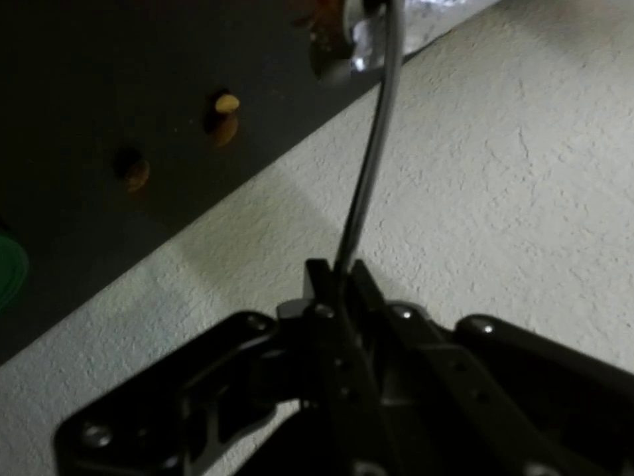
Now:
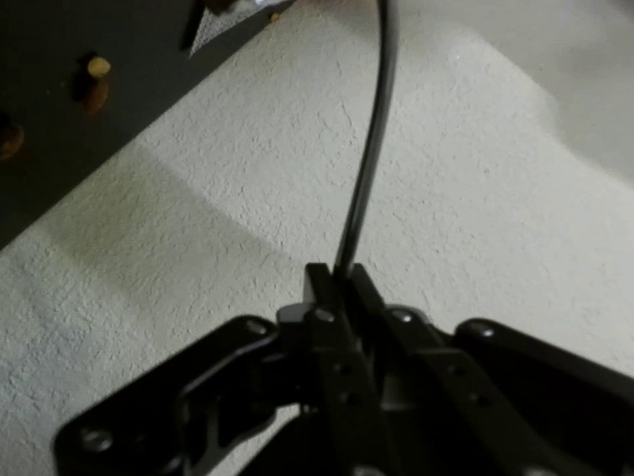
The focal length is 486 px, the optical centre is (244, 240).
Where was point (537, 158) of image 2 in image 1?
out of view
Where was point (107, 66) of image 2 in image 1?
[235, 102]
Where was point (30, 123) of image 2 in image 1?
[160, 157]
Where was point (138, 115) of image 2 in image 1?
[277, 141]
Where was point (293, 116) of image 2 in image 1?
[454, 144]
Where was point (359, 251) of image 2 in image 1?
[515, 311]
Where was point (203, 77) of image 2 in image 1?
[353, 99]
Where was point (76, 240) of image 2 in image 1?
[205, 260]
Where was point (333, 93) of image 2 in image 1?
[510, 119]
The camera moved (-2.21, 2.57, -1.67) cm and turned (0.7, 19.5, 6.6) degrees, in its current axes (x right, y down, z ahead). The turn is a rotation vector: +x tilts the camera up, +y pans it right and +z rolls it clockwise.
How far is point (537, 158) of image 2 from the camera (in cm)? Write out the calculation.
In image 1: out of view, so can't triangulate
Estimated depth ≈ 42.7 cm
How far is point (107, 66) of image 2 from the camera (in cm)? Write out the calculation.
In image 1: (235, 102)
Lens distortion: small
With the camera's turn undone = (235, 102) rotated by (-0.7, -19.5, -6.6) degrees = (45, 111)
Parallax in x = 45 − 107 = -62 px
Pixels from centre = 45 − 244 = -199 px
Depth = (focal length × move right − pixels from centre × move ahead) ÷ parallax = (486 × (-2.21) − (-199) × (-1.67)) ÷ (-62) = (-1074.06 − 332.33) ÷ (-62) = -1406.39 ÷ (-62) = 22.7 cm
